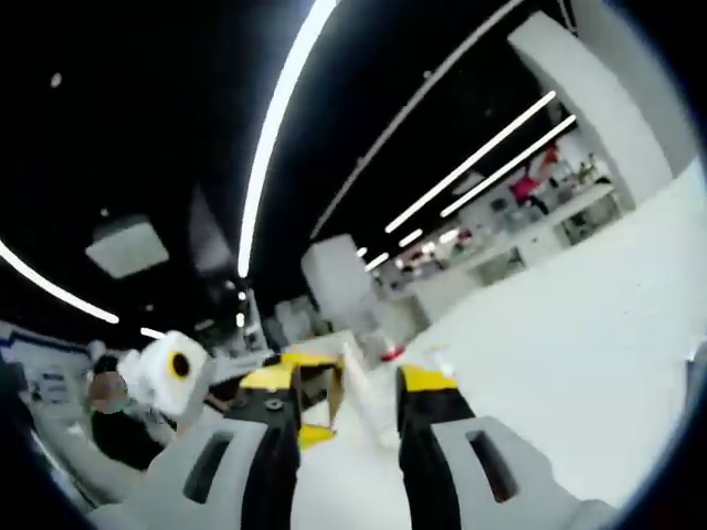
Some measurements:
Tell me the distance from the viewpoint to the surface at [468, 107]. 2.60 m or so.
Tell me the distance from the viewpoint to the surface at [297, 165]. 2.91 m or so.
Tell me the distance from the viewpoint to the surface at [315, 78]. 1.75 m or so.
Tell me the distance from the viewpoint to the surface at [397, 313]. 3.56 m or so.
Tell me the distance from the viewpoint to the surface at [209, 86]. 1.26 m or so.
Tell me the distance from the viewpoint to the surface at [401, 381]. 0.09 m or so.
